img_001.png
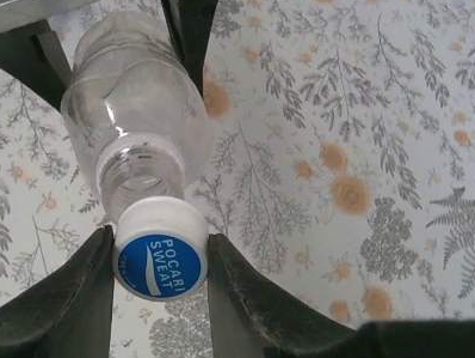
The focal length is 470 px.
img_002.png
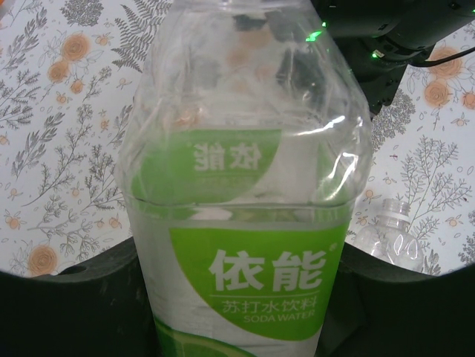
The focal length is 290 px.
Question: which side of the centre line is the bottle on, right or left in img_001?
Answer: left

